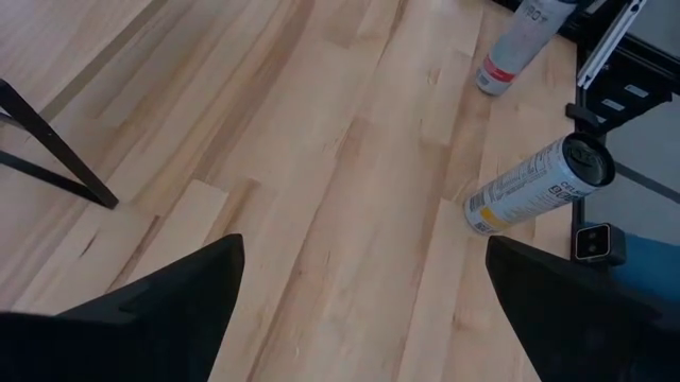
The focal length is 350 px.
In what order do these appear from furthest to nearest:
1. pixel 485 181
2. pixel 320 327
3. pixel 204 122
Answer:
pixel 485 181
pixel 204 122
pixel 320 327

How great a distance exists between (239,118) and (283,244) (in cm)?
16.0

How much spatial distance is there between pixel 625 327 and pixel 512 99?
55.4 cm

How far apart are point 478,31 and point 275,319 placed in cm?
55.8

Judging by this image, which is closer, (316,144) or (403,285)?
(403,285)

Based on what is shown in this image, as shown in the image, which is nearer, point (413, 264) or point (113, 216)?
point (113, 216)

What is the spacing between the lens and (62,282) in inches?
11.87

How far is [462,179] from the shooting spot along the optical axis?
45.5 centimetres

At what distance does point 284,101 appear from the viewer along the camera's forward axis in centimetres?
43.1

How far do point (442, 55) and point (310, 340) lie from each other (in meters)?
0.453

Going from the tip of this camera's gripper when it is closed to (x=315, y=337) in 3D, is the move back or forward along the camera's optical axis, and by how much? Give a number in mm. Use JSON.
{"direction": "forward", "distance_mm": 228}

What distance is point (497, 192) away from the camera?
0.376 metres

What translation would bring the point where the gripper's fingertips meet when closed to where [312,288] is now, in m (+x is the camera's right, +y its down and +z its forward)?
(-0.040, 0.078, 0.246)

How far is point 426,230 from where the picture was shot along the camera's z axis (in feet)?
1.358

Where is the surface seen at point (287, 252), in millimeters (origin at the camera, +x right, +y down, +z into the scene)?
(-58, 60, 362)

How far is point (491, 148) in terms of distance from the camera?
1.607 feet

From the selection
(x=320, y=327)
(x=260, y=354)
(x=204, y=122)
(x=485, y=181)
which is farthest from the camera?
(x=485, y=181)

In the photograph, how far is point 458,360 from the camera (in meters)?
0.366

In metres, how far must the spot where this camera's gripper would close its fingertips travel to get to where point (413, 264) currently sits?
0.299

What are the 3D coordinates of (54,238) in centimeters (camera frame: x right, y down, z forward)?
(-26.4, 4.0, 31.3)

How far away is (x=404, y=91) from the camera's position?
1.600ft

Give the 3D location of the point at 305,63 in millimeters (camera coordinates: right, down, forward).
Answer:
(-50, -177, 462)

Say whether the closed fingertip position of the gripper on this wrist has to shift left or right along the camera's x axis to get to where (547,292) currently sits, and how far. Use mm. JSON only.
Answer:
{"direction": "right", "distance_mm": 38}

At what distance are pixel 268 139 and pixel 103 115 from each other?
0.575ft

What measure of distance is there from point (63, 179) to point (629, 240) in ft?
2.136

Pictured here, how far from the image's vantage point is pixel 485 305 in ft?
1.303
